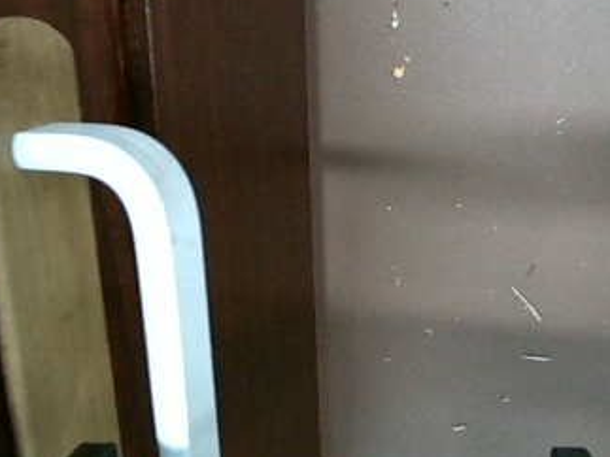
The camera is separated from the white loop handle at x=174, y=314 by 144 millimeters.
From where the picture was taken, the spot at pixel x=167, y=367 is about 148 millimeters away.
Between the spot at pixel x=456, y=17 and the spot at pixel x=99, y=337, the one more in the foreground is the spot at pixel x=99, y=337.
The spot at pixel x=382, y=440 has a depth from the camera of 322 millimeters.
In the comparison between the spot at pixel x=461, y=431 and the spot at pixel x=146, y=14, the closer to the camera is the spot at pixel x=146, y=14.
The estimated depth of the spot at pixel x=321, y=293 from the camera is 311 millimeters.
The Euclidean distance from the spot at pixel x=99, y=337 to the white loop handle at x=174, y=314 measures 35 millimeters.
The actual distance between the spot at pixel x=146, y=14 and the spot at pixel x=321, y=293 is close to 163 millimeters.
